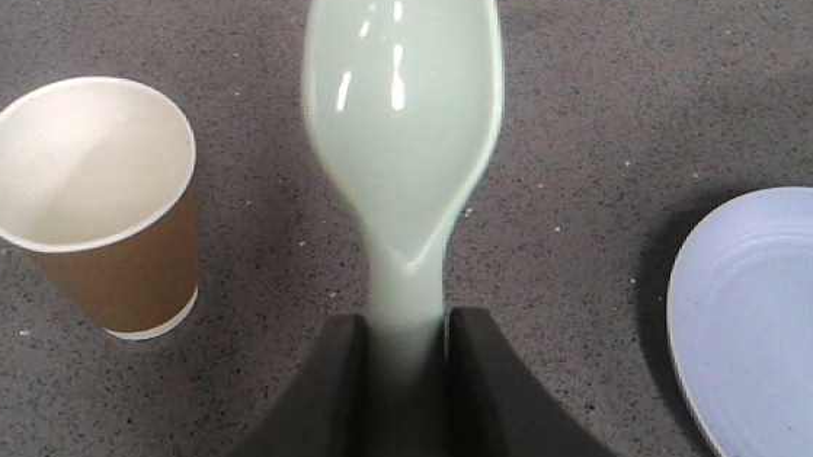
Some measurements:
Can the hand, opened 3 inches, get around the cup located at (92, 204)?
no
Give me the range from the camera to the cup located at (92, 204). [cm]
35.0 centimeters
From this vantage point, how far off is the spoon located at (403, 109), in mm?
121 millimeters
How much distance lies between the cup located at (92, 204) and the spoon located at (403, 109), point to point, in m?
0.276 meters
